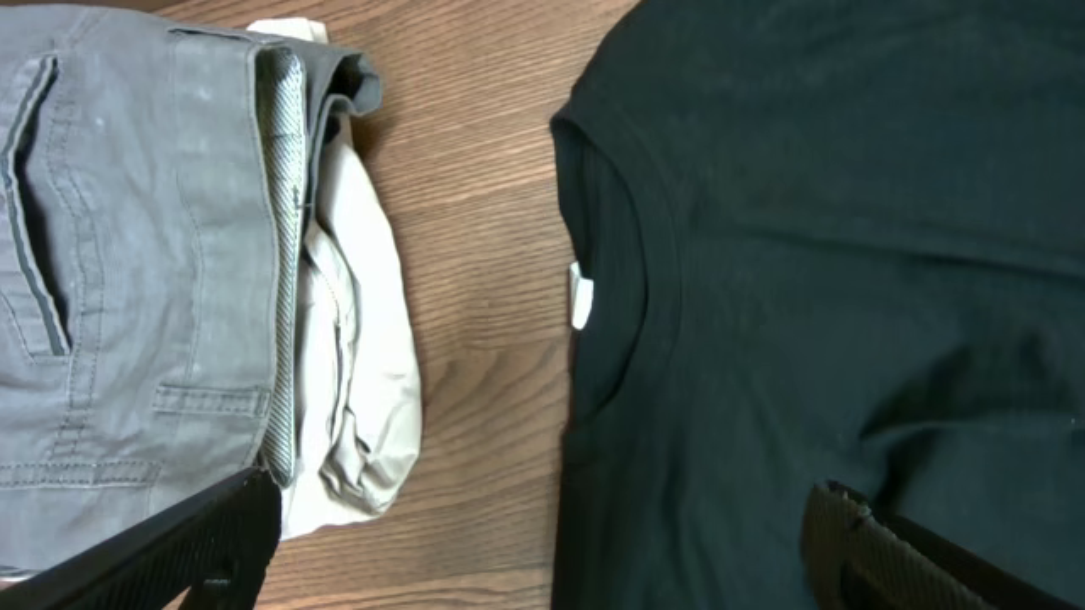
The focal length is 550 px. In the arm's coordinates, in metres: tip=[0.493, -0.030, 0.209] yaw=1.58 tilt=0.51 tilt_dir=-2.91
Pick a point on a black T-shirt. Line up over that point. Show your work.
Black T-shirt: pixel (823, 146)
Where the gripper would land: (590, 384)
Error right in the picture ≈ 0.124 m
Error up in the picture ≈ 0.129 m
Picture right, in the arm's axes = (cos(yaw), sin(yaw)) = (cos(1.58), sin(1.58)) = (-0.009, 1.000)
Picture up, in the arm's axes = (-sin(yaw), cos(yaw)) = (-1.000, -0.009)
Move = error right × picture right + error up × picture up = 0.124 × (-0.009, 1.000) + 0.129 × (-1.000, -0.009) = (-0.130, 0.123) m
New position = tip + move = (0.493, -0.030) + (-0.130, 0.123) = (0.363, 0.093) m
Distance to move = √((-0.130)² + 0.123²) = 0.179 m
Lined up already (within 0.02 m)? 0.179 ≥ 0.02, so no
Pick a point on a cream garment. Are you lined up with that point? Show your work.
Cream garment: pixel (356, 366)
Where the gripper would land: (590, 384)
Error right in the picture ≈ -0.123 m
Error up in the picture ≈ 0.010 m
Picture right, in the arm's axes = (cos(yaw), sin(yaw)) = (cos(1.58), sin(1.58)) = (-0.009, 1.000)
Picture up, in the arm's axes = (-sin(yaw), cos(yaw)) = (-1.000, -0.009)
Move = error right × picture right + error up × picture up = -0.123 × (-0.009, 1.000) + 0.010 × (-1.000, -0.009) = (-0.009, -0.123) m
New position = tip + move = (0.493, -0.030) + (-0.009, -0.123) = (0.484, -0.153) m
Distance to move = √((-0.009)² + (-0.123)²) = 0.123 m
Lined up (within 0.02 m)? 0.123 ≥ 0.02, so no
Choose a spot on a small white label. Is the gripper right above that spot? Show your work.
Small white label: pixel (582, 287)
Where the gripper would land: (590, 384)
Error right in the picture ≈ -0.005 m
Error up in the picture ≈ 0.053 m
Picture right, in the arm's axes = (cos(yaw), sin(yaw)) = (cos(1.58), sin(1.58)) = (-0.009, 1.000)
Picture up, in the arm's axes = (-sin(yaw), cos(yaw)) = (-1.000, -0.009)
Move = error right × picture right + error up × picture up = -0.005 × (-0.009, 1.000) + 0.053 × (-1.000, -0.009) = (-0.053, -0.005) m
New position = tip + move = (0.493, -0.030) + (-0.053, -0.005) = (0.440, -0.035) m
Distance to move = √((-0.053)² + (-0.005)²) = 0.053 m
Lined up (within 0.02 m)? 0.053 ≥ 0.02, so no
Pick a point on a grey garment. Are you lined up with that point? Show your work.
Grey garment: pixel (153, 141)
Where the gripper would land: (590, 384)
Error right in the picture ≈ -0.170 m
Error up in the picture ≈ 0.105 m
Picture right, in the arm's axes = (cos(yaw), sin(yaw)) = (cos(1.58), sin(1.58)) = (-0.009, 1.000)
Picture up, in the arm's axes = (-sin(yaw), cos(yaw)) = (-1.000, -0.009)
Move = error right × picture right + error up × picture up = -0.170 × (-0.009, 1.000) + 0.105 × (-1.000, -0.009) = (-0.103, -0.171) m
New position = tip + move = (0.493, -0.030) + (-0.103, -0.171) = (0.390, -0.201) m
Distance to move = √((-0.103)² + (-0.171)²) = 0.200 m
Lined up (within 0.02 m)? 0.200 ≥ 0.02, so no
